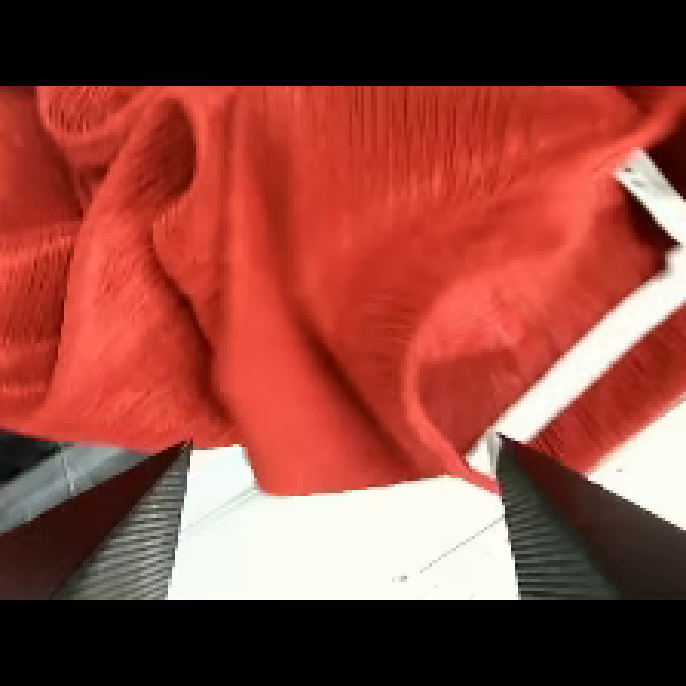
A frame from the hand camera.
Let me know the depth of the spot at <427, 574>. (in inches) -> around 14.3 inches
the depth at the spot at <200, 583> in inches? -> around 12.8 inches
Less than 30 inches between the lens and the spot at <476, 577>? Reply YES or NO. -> YES
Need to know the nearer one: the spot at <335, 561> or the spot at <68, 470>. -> the spot at <68, 470>
